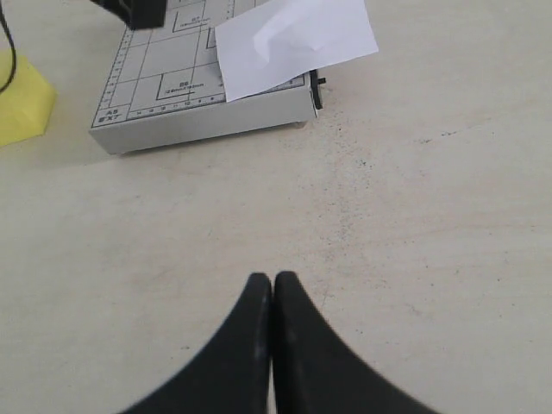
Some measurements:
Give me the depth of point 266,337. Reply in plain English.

Depth: 8.8 cm.

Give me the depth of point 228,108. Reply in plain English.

Depth: 31.6 cm.

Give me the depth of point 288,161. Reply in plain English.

Depth: 31.6 cm.

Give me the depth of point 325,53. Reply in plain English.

Depth: 30.7 cm.

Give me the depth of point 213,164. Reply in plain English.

Depth: 33.4 cm.

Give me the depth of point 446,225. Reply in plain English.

Depth: 25.5 cm.

